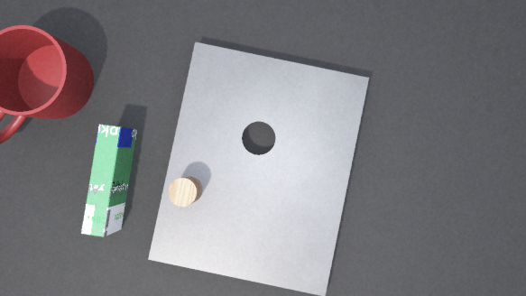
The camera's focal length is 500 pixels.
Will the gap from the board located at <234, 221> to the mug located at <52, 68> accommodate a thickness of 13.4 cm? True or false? False
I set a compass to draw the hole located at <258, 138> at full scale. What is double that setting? 3.2 cm
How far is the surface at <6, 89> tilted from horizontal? 89°
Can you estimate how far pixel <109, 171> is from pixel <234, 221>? 12.0 cm
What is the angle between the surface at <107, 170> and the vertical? 90°
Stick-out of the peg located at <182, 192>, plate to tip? 3.1 cm
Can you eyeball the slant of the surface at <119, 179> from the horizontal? 90°
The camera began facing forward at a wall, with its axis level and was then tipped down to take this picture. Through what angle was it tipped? 87°
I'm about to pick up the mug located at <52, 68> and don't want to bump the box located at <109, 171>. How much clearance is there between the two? 3.7 cm
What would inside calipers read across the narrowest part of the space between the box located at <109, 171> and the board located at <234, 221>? 3.5 cm
